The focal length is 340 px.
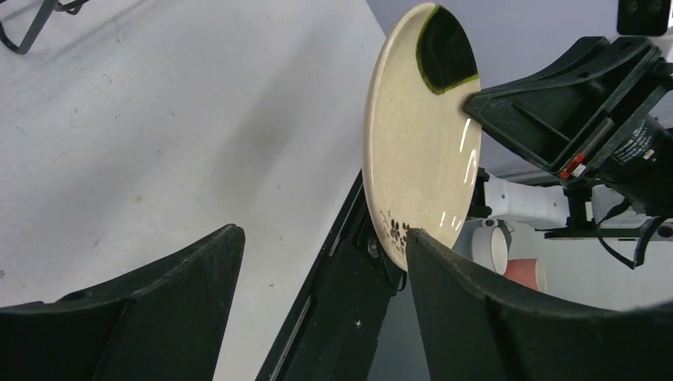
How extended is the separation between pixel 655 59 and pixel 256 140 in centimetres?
33.1

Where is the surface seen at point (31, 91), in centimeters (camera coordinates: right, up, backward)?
(-20.9, 7.1, -23.4)

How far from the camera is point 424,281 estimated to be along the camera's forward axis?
0.115 meters

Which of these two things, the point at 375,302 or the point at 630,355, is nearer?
the point at 630,355

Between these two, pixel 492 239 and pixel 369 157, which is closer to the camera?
pixel 369 157

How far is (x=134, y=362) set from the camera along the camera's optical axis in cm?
7.1

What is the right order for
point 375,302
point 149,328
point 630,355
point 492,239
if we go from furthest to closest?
1. point 492,239
2. point 375,302
3. point 149,328
4. point 630,355

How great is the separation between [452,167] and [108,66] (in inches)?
10.97

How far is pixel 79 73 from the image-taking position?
256mm

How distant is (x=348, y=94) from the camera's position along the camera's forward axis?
49.6cm

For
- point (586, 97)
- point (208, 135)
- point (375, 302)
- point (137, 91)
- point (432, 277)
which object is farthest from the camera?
point (375, 302)

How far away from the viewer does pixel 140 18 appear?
0.293 metres

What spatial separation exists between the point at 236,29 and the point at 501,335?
1.276 feet

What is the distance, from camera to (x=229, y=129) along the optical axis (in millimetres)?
347

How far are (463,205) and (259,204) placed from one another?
20.7 cm

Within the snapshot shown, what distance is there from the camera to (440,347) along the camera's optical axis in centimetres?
9.9

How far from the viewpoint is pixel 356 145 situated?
50.1 cm

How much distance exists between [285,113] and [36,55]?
0.225 metres

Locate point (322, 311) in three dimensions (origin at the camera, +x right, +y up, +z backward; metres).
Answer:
(-0.014, -0.140, -0.411)

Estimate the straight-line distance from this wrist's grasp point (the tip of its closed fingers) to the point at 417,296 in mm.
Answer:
47

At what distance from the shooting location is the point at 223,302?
0.124 meters

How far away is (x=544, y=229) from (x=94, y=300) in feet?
1.958

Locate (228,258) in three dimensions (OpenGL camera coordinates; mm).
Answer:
(-40, -24, -129)

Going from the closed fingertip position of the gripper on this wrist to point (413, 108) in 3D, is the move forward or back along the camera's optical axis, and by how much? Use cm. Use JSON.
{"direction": "forward", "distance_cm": 4.8}

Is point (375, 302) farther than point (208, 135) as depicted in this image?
Yes

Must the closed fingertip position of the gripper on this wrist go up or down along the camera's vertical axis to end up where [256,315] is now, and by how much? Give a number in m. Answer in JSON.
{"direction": "down", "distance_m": 0.104}

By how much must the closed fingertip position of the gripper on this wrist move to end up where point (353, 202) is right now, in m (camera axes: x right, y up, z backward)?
(0.032, 0.006, -0.331)
